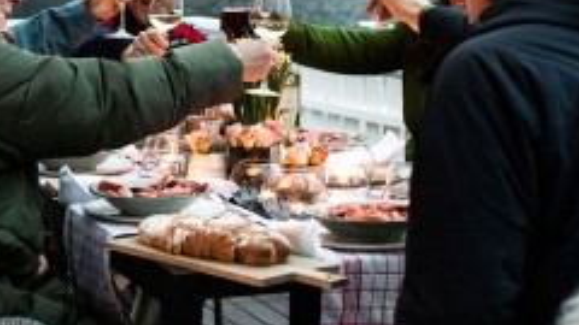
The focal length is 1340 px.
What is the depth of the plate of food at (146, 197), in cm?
252.8
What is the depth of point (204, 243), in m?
2.238
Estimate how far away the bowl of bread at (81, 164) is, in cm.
319.9
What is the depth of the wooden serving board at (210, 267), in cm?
216.0
